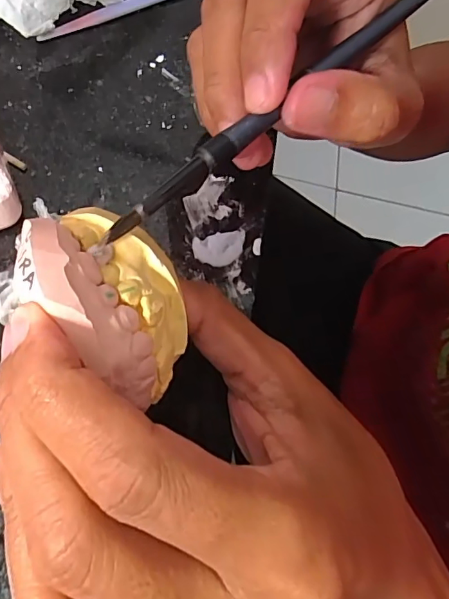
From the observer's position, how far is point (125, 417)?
0.099m

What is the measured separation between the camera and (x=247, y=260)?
20.4 centimetres

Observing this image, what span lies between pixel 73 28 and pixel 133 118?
0.075 meters

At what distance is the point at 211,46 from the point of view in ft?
0.441

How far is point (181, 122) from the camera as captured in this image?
0.717 feet

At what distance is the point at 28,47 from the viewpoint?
214 millimetres

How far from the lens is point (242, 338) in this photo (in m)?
0.159

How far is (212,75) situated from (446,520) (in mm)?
309

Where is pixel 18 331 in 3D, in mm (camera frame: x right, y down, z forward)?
(-48, 7, 103)

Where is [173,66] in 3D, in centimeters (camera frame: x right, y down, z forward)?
(-2.7, -12.7, 22.8)

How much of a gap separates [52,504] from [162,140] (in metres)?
0.164

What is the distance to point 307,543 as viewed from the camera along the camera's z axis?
114 mm

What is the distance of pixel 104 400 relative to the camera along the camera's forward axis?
99 mm

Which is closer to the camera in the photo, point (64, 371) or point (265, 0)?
point (64, 371)

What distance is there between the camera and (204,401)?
19.0 cm

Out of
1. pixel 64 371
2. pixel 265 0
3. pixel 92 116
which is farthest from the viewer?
pixel 92 116

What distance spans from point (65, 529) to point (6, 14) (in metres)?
0.224

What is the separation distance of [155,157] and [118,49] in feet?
0.252

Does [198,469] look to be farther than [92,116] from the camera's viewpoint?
No

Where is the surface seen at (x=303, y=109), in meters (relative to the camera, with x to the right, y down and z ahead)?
(0.023, -0.057, 0.134)

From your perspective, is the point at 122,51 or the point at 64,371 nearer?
the point at 64,371

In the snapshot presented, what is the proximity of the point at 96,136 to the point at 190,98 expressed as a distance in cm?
5.4

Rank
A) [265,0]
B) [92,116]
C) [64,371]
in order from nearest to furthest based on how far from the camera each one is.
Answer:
1. [64,371]
2. [265,0]
3. [92,116]
